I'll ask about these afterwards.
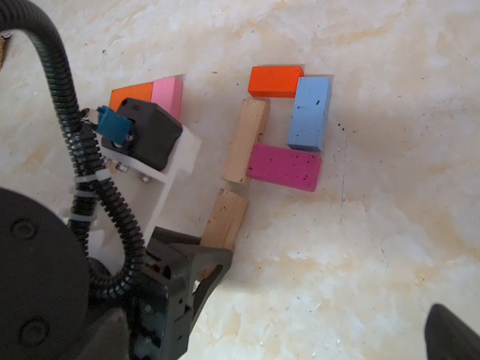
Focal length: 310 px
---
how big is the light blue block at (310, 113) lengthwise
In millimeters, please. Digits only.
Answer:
65
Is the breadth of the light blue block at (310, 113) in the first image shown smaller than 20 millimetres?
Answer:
No
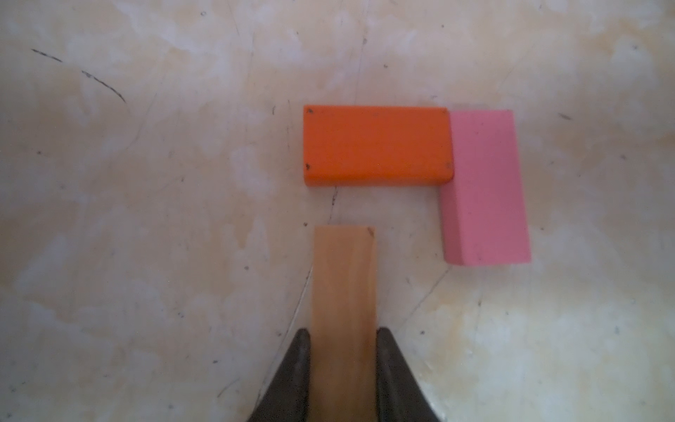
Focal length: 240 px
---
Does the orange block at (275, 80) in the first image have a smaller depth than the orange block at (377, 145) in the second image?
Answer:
No
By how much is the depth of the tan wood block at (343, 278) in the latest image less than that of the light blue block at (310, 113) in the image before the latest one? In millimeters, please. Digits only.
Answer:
174
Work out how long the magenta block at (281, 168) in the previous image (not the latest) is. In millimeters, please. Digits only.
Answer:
62
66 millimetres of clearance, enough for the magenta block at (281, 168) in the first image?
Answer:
Yes
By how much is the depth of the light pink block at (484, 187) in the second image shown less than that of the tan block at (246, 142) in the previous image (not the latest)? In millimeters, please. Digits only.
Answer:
184
